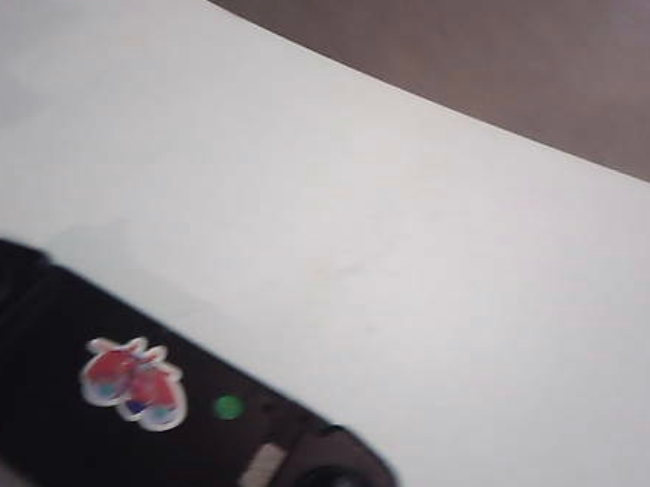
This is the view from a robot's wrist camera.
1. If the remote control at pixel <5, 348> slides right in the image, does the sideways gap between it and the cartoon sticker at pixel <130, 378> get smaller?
yes
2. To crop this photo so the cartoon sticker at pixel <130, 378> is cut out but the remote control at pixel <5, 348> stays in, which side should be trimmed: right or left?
right
